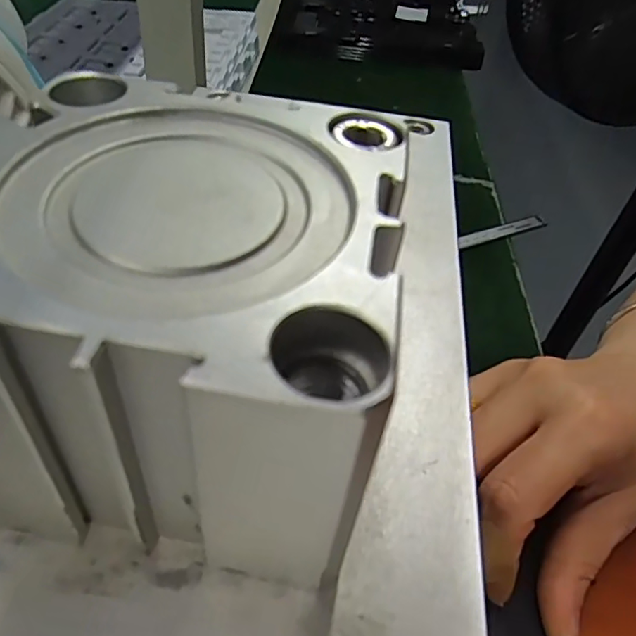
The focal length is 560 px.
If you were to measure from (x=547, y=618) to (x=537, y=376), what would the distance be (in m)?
0.082

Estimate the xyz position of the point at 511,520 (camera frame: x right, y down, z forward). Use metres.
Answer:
(0.061, 0.063, 0.179)

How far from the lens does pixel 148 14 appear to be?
40.0 cm

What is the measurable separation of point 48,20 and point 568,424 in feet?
2.687

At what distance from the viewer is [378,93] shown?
86.1 cm

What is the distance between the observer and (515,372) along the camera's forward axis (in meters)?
0.211

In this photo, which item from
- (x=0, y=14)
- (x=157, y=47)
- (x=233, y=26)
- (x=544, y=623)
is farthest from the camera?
(x=233, y=26)

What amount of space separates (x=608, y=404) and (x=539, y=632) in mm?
81

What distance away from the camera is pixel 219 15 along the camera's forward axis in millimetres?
770

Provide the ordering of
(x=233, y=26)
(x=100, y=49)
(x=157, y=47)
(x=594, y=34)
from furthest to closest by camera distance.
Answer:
(x=233, y=26)
(x=100, y=49)
(x=594, y=34)
(x=157, y=47)

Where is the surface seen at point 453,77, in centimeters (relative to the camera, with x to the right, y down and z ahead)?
(20.7, -36.8, 83.8)

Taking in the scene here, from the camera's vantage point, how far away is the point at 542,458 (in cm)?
18.4

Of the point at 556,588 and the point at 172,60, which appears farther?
the point at 172,60

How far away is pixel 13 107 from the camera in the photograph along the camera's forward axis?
12.26 inches

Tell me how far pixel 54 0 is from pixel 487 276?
700 mm

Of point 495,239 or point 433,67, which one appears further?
point 433,67

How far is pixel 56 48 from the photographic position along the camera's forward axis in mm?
673

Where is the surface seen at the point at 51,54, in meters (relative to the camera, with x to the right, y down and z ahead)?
(-0.327, -0.324, 0.662)

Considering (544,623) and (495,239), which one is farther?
(495,239)

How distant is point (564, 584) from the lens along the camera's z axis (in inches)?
7.78

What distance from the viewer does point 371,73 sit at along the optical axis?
0.832m

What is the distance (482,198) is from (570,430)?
0.439 metres

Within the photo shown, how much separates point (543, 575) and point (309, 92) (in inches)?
30.34
